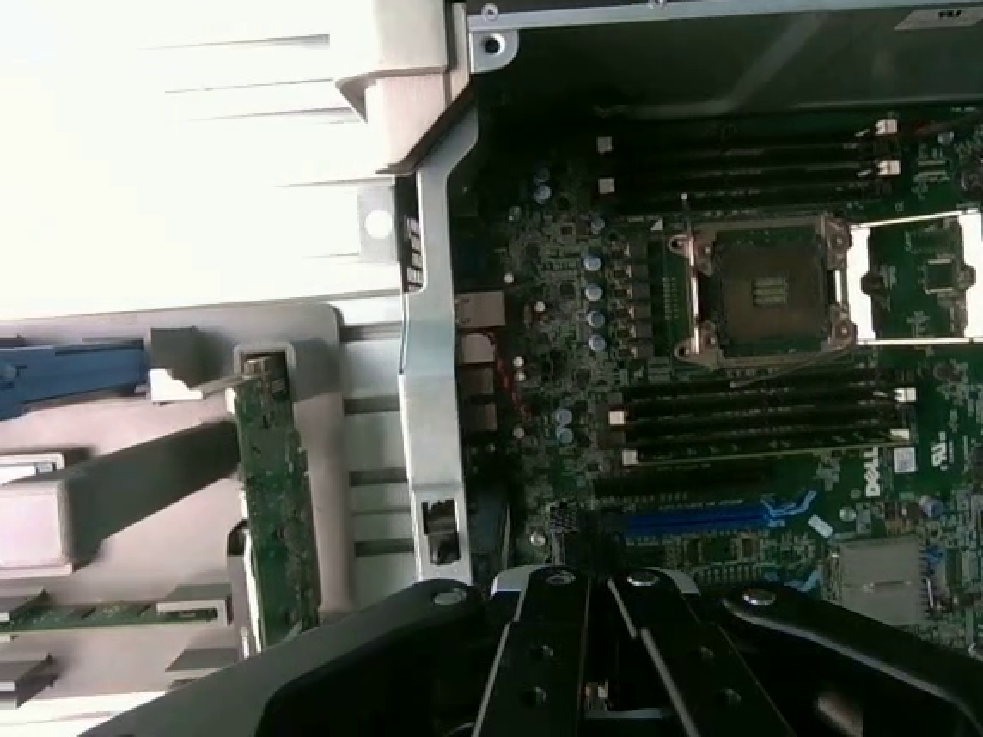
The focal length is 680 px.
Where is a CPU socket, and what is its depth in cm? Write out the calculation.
Position in the image: (765, 303)
Edge pixels: (688, 296), (842, 287)
Apparent size = √((842 - 688)² + (296 - 287)²) = 154 px
Real size ≈ 8.1 cm
Depth = focal length · real size / apparent size = 680 · 8.1 / 154 = 35.8 cm
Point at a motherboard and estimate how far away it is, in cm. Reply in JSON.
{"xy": [746, 334], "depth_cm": 35.1}
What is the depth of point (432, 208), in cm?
21.6
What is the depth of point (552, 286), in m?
0.351
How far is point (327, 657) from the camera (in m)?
0.085
